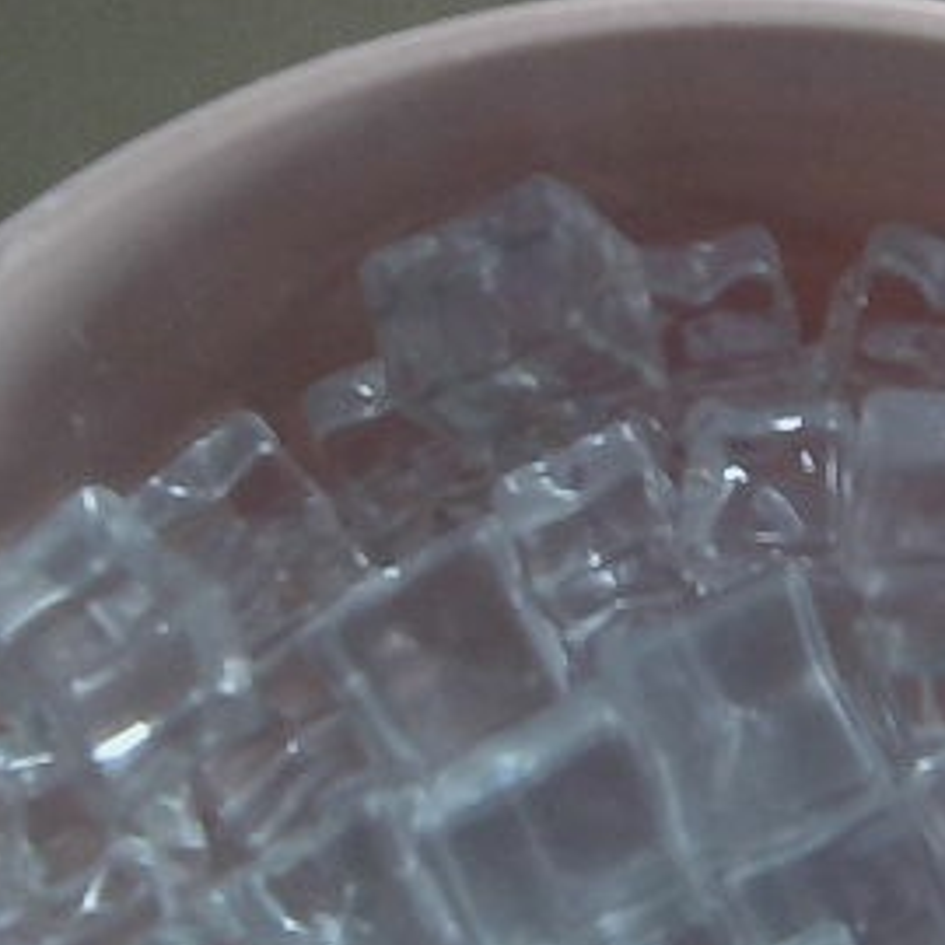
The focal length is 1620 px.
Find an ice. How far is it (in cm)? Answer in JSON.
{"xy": [929, 313], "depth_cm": 17.7}
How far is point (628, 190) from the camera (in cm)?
16.7
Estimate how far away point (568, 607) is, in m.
0.170
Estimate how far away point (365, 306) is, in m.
0.174
